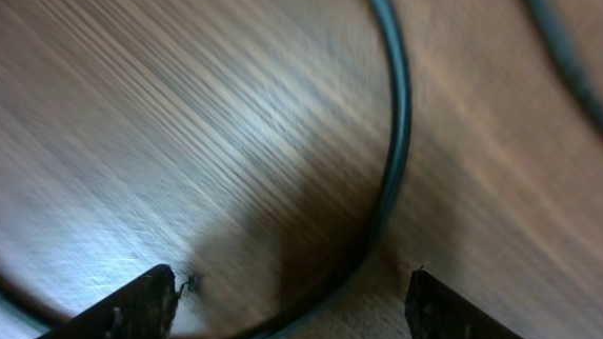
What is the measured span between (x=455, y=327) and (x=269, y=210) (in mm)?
59

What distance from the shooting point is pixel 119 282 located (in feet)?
0.36

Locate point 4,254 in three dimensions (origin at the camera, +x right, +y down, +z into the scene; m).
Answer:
(-0.097, 0.028, 0.109)

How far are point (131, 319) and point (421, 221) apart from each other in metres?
0.08

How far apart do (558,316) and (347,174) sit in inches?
3.13

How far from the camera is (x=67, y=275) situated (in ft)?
0.36

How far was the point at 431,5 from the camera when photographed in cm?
10.6

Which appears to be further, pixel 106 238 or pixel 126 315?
pixel 106 238

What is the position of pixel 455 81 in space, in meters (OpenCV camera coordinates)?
(0.048, -0.028, 0.107)

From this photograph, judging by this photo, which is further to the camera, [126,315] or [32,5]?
[32,5]

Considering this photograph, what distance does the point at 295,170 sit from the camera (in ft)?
0.35

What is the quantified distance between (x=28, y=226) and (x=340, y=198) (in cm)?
10.1

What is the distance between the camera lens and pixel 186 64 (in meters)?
0.11

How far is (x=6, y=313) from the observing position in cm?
10.9

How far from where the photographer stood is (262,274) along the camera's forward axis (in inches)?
4.26

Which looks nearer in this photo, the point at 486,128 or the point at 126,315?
the point at 126,315

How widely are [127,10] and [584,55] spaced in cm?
14.5

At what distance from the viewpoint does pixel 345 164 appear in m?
0.11

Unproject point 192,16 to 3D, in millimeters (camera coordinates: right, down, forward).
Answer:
(-35, -49, 107)

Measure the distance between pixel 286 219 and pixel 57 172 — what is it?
7.6cm

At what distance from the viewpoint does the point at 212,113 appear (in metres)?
0.11
